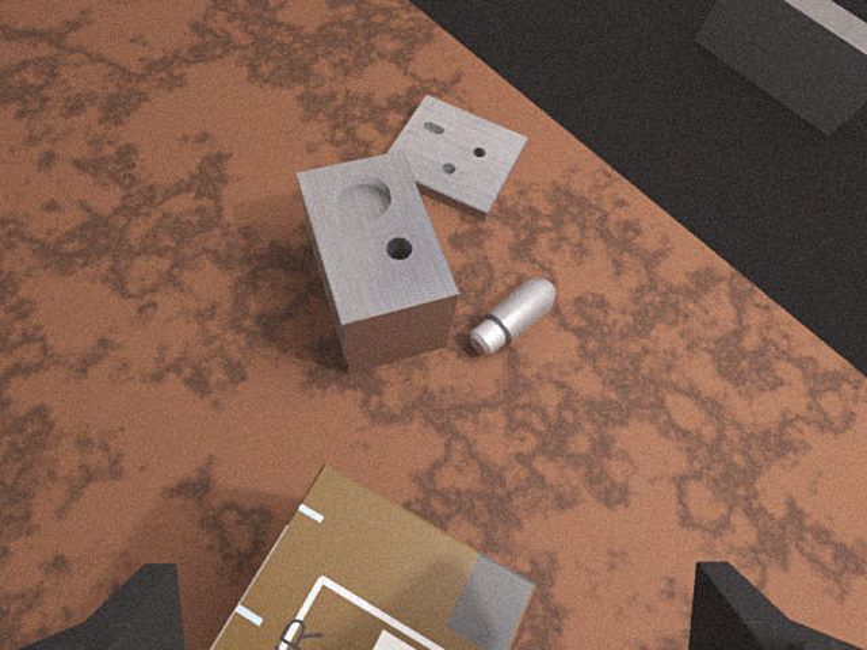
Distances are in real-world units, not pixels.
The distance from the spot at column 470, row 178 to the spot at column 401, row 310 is 0.12 metres.
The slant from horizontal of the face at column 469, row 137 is 0 deg.
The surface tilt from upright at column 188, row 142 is 90 deg.
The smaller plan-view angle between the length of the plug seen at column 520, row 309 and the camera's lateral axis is 42 deg.
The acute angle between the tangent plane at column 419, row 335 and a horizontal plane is 90 deg.
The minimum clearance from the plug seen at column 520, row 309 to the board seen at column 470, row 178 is 0.05 metres.
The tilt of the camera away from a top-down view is 25 deg.
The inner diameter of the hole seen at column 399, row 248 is 0.01 metres.
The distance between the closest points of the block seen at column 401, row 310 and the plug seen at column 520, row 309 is 0.01 metres.
